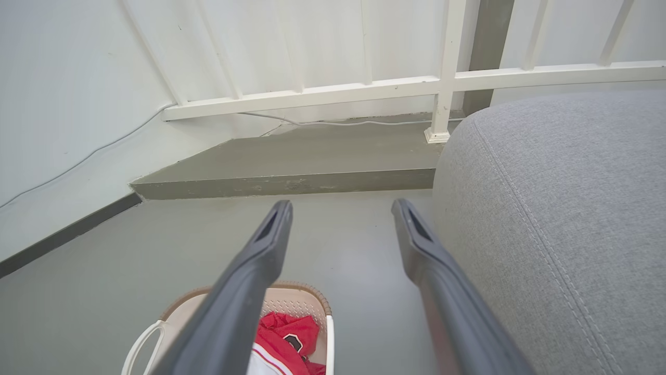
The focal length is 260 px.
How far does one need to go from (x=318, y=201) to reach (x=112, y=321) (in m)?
0.551

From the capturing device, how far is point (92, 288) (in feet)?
2.031

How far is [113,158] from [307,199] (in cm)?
60.2

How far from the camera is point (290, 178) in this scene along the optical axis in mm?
731

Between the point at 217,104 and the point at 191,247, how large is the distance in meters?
0.412

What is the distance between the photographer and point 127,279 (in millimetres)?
625

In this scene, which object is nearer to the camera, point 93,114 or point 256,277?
point 256,277

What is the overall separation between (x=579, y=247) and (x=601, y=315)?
0.052 meters

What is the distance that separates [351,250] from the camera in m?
0.591

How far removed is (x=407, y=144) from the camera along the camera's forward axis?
75.5 centimetres

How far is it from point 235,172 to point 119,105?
1.210ft

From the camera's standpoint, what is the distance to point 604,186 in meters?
0.212

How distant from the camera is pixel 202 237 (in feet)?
2.280

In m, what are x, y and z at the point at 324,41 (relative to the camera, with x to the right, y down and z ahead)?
(-0.023, -0.471, 0.828)

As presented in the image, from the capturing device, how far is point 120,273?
2.110ft

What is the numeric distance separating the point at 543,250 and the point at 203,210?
0.804 metres

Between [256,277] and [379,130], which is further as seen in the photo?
[379,130]

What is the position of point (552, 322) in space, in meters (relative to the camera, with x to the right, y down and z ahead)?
(0.164, 0.101, 0.182)

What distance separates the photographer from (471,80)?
2.071 feet

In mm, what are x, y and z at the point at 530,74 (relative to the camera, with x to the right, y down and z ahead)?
(484, -272, 602)

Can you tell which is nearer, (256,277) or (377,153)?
(256,277)
